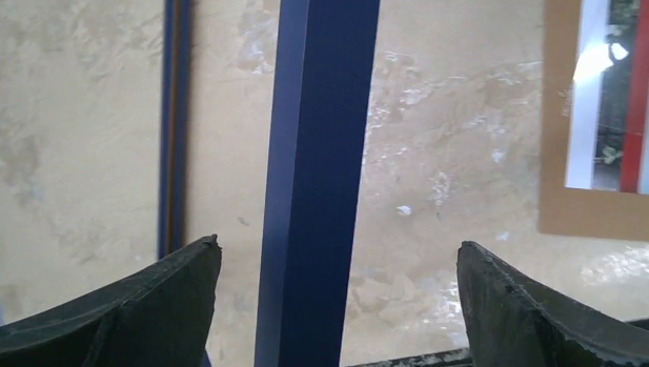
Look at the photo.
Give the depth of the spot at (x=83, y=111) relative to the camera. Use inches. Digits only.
19.2

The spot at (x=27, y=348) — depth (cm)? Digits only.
6.7

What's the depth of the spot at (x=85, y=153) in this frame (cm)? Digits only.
49.5

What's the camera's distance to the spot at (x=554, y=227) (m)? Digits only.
0.275

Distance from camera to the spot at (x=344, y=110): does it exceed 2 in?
yes

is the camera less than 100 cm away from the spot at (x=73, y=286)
yes

